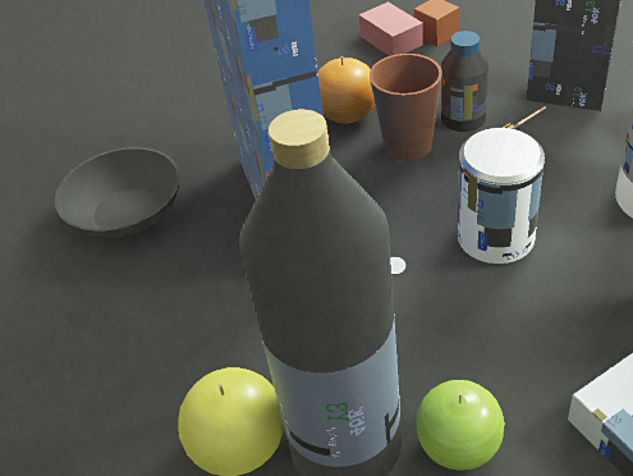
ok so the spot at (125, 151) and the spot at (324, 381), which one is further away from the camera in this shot the spot at (125, 151)
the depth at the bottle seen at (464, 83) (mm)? about 839 mm
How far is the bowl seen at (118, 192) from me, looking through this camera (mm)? about 868 mm
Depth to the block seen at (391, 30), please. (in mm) about 988 mm
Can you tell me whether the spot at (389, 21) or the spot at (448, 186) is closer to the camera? the spot at (448, 186)
